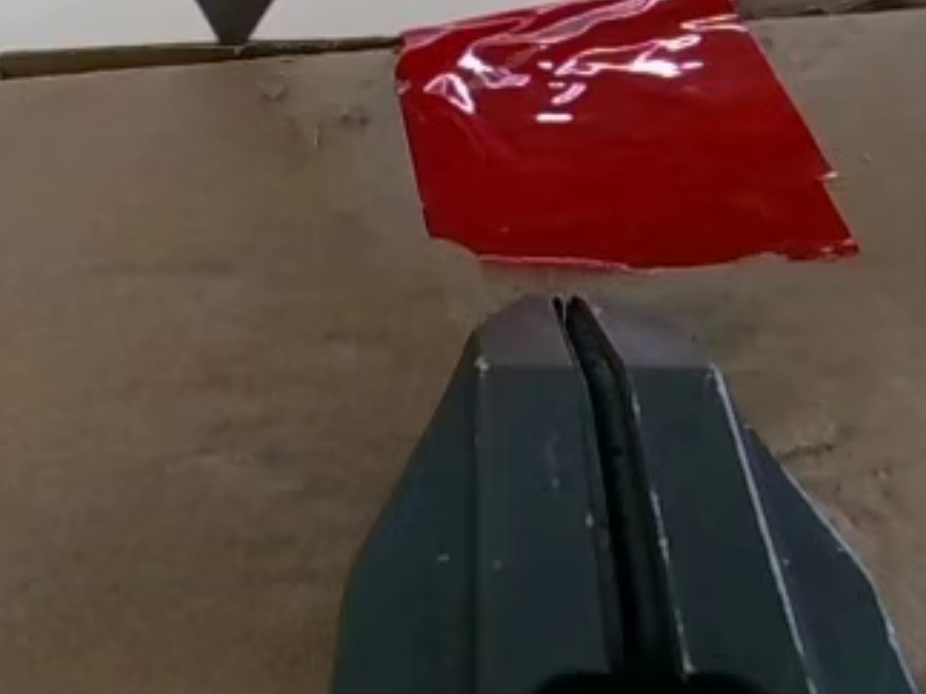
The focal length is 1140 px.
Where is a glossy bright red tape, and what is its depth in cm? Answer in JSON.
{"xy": [604, 132], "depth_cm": 13.3}
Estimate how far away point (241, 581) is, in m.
0.091
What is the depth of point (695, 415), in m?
0.072
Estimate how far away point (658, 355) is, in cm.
8.0
